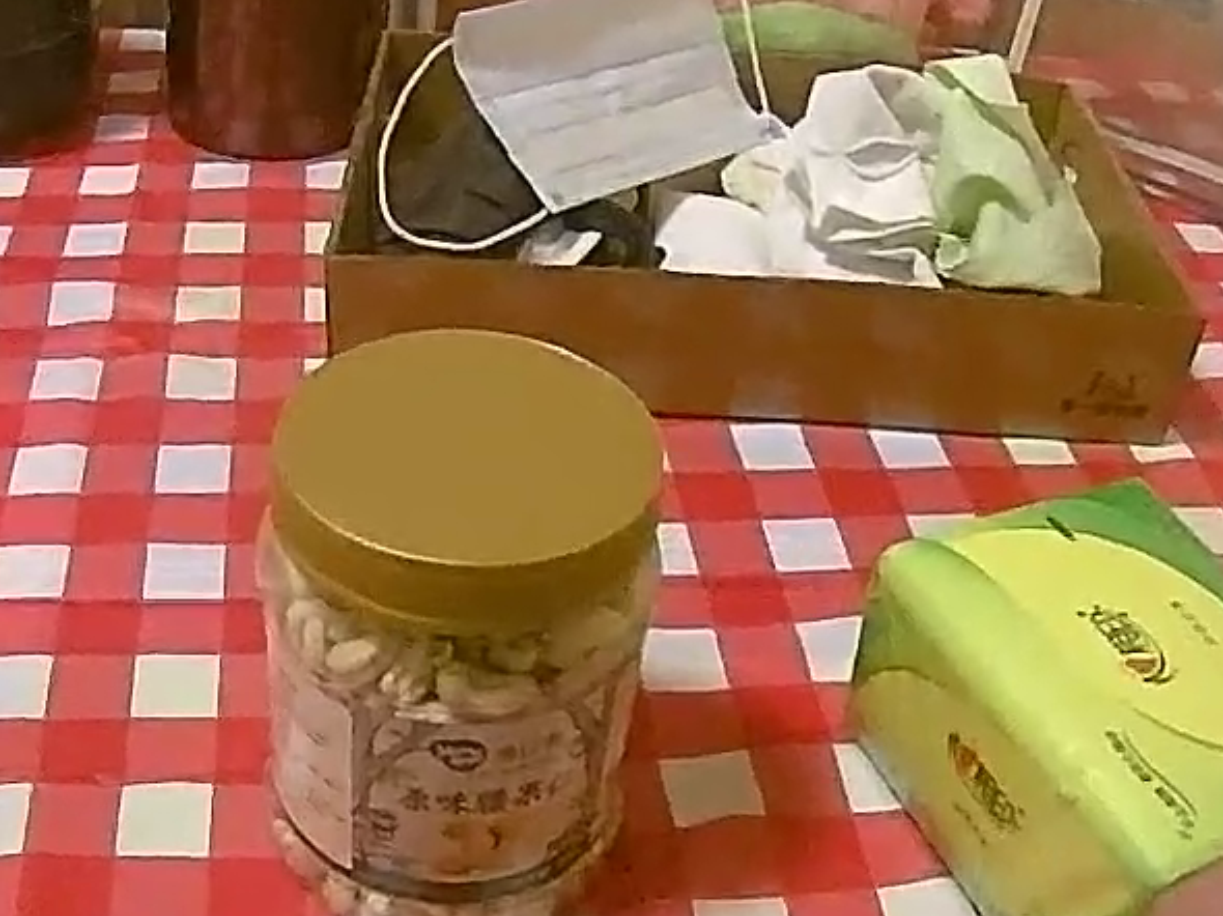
To crop the gold lid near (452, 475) out of this picture while leaving the green tissue pack in, which edge, left or right, should the crop come from? Answer in JSON.

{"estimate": "left"}

Reading the photo as a north-up map, which of the green tissue pack or the gold lid would you reach first when walking in from its northern edge? Answer in JSON.

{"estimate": "the gold lid"}

A curtain drawn across the picture starting from the right side would cover which first, the green tissue pack or the gold lid? Answer in JSON.

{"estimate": "the green tissue pack"}

If y counts upward from the bottom of the image, does max(y of the green tissue pack, y of the gold lid) equal the y of the green tissue pack? Answer in JSON.

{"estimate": "no"}

